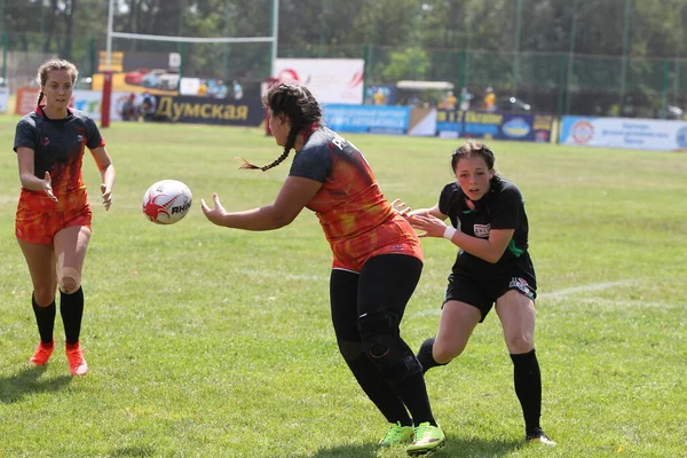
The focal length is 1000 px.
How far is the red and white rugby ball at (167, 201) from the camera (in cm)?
582.8
